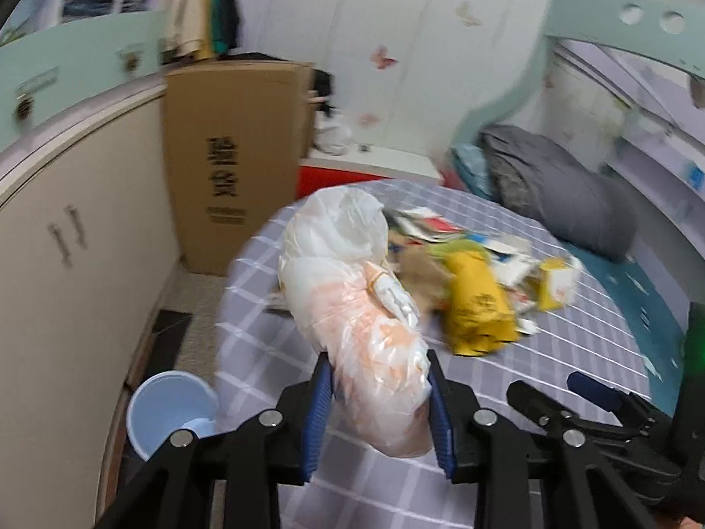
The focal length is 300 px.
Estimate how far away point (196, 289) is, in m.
1.08
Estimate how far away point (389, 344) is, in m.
0.11
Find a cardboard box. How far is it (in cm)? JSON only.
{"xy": [234, 118], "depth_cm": 72.8}
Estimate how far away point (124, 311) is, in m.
0.69
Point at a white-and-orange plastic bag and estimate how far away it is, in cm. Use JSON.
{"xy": [352, 309], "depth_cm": 11.5}
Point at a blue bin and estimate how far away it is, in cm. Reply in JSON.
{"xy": [171, 400], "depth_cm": 61.9}
